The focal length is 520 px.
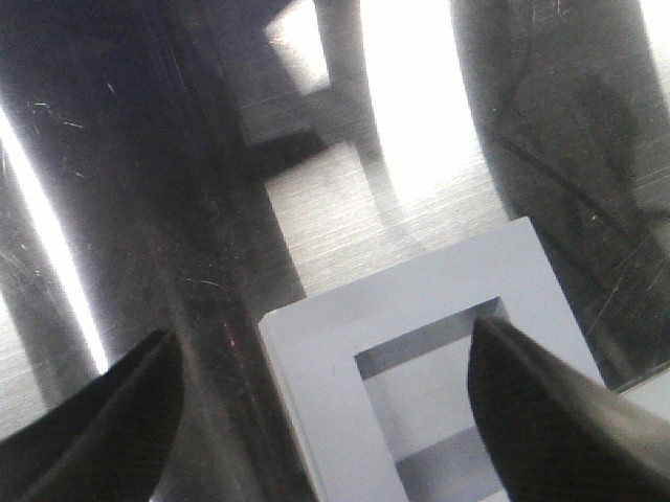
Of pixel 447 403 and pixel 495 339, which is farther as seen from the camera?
pixel 447 403

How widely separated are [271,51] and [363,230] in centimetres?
10.0

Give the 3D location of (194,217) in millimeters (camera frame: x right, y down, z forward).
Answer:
(-57, -5, 231)

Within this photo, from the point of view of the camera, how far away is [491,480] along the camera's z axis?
0.572 ft

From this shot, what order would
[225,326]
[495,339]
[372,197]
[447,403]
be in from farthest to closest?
[372,197], [225,326], [447,403], [495,339]

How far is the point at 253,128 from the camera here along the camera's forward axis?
24.6 cm

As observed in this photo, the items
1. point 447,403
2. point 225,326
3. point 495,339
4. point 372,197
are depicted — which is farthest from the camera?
point 372,197

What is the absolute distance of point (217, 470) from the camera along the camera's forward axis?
214 millimetres

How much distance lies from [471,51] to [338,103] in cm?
8.0

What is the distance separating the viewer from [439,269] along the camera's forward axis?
0.167m

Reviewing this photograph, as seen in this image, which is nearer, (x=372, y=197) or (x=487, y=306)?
(x=487, y=306)

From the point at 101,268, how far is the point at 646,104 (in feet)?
0.952

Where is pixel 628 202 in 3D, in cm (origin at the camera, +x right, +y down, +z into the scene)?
(15.7, -1.3, 26.8)

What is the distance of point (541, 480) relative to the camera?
8.9cm

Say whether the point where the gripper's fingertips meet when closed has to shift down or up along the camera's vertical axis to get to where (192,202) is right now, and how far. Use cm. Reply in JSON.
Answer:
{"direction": "up", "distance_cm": 4.2}

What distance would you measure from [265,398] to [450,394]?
0.268ft

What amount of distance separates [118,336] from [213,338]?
3.8 centimetres

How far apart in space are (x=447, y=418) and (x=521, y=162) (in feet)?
0.468

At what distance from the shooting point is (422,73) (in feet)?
0.878

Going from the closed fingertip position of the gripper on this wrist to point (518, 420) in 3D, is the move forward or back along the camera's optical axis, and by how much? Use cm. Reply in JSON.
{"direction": "back", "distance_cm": 2.4}

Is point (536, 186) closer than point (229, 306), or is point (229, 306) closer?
point (229, 306)

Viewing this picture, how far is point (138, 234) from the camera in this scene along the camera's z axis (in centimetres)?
22.6

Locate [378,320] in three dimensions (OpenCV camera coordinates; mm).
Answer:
(17, 29, 161)

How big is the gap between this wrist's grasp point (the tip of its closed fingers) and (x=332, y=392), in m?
0.041

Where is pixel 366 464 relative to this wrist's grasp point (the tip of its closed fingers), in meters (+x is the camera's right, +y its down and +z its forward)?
(0.013, 0.039, 0.032)

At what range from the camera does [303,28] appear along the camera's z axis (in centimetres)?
26.3

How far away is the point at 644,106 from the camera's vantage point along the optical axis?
28.3 centimetres
